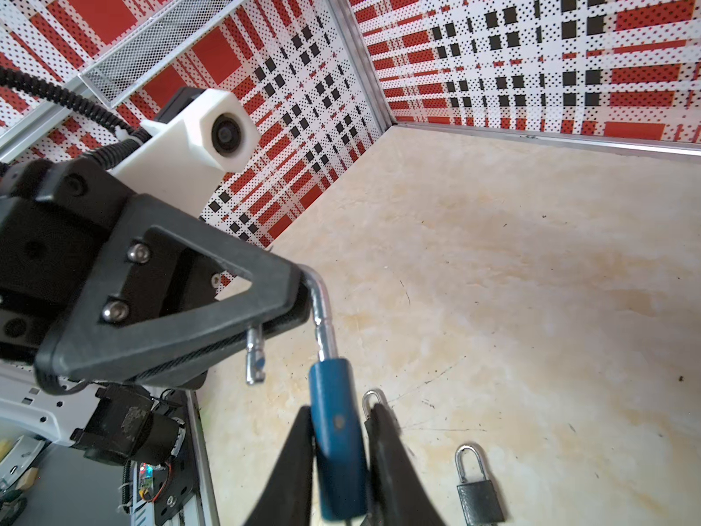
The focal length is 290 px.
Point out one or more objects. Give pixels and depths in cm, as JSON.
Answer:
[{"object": "blue padlock", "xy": [331, 386], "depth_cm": 8.0}]

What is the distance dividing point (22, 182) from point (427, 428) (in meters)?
0.364

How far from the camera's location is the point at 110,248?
4.17 inches

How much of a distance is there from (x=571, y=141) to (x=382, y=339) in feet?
1.385

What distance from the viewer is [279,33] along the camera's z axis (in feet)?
2.020

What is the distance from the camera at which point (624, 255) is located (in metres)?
0.345

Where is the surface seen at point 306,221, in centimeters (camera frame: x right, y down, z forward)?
(-10.6, -9.3, 69.9)

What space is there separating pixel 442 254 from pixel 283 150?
470 millimetres

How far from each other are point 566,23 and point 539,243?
293 mm

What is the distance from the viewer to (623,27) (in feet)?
1.242

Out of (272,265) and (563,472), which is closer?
(272,265)

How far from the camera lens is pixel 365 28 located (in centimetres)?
66.7

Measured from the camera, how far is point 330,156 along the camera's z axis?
31.29 inches

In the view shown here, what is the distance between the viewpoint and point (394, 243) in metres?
0.522

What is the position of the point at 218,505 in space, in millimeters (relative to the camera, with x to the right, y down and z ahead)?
(-175, 300, 387)

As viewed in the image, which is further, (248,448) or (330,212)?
(330,212)

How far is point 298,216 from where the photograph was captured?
0.806 meters

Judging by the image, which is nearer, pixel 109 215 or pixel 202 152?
pixel 109 215
